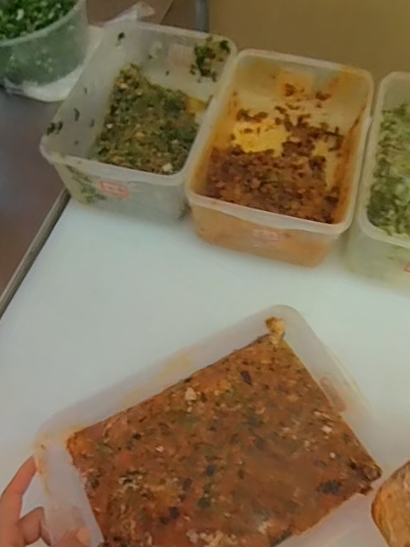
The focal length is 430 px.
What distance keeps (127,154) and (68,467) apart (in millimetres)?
395

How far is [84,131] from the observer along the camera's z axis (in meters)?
0.603

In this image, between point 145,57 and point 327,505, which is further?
point 145,57

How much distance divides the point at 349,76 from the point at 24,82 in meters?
0.489

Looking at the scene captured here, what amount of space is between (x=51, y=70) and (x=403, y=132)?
0.527m

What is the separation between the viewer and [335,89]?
1.963 ft

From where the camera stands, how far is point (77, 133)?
0.587 m

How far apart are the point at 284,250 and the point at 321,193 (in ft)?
0.325

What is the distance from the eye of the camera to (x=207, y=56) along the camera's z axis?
2.067ft

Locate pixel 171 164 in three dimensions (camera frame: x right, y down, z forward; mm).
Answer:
(-44, -144, 566)

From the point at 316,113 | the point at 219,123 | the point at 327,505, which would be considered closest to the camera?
the point at 327,505

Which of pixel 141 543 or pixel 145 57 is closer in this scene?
pixel 141 543

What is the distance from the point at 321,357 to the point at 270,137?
38.2cm

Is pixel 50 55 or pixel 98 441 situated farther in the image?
pixel 50 55

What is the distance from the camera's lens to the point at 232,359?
1.423 ft

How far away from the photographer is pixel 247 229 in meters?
0.489

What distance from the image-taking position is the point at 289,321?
418mm

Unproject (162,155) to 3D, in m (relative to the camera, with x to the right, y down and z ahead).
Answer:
(-0.058, -0.160, 0.582)

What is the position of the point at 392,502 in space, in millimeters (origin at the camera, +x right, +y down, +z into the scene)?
(131, 160, 299)

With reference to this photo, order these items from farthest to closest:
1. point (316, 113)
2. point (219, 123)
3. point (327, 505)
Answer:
point (316, 113)
point (219, 123)
point (327, 505)

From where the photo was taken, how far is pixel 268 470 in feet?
1.238

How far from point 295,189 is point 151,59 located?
12.84 inches

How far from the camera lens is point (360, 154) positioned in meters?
0.512
